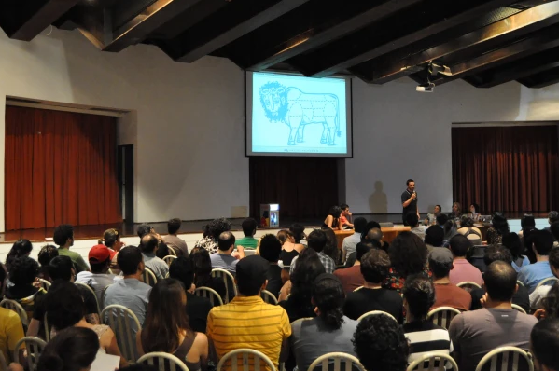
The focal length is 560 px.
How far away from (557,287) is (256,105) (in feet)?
30.6

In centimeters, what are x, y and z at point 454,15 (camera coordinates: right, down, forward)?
(253, -246, 814)

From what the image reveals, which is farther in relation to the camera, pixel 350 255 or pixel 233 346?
pixel 350 255

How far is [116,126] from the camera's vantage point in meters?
11.3

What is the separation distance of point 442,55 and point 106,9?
6.04 meters

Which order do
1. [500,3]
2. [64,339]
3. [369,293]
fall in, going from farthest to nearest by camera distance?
[500,3] → [369,293] → [64,339]

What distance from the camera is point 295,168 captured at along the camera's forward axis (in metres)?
14.3

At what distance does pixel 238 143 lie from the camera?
1209 centimetres

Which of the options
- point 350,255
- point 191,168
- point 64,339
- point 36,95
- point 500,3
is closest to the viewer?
point 64,339

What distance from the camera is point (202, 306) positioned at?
128 inches

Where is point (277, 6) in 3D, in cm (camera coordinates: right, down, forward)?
(-3, -239, 742)

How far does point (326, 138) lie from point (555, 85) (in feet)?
21.3

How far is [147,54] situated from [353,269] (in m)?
7.94

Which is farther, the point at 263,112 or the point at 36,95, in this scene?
the point at 263,112

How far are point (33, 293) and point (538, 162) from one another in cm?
1465

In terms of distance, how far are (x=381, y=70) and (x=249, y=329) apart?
9608 mm

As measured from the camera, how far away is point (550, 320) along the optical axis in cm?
197

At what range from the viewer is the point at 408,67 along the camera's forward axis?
11.0 metres

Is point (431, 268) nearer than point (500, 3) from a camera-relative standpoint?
Yes

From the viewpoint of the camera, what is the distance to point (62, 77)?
962 cm

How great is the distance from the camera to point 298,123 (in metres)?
11.9

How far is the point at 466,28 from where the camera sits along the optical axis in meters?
9.71

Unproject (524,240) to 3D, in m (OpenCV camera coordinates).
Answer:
(2.33, 0.52, 5.48)
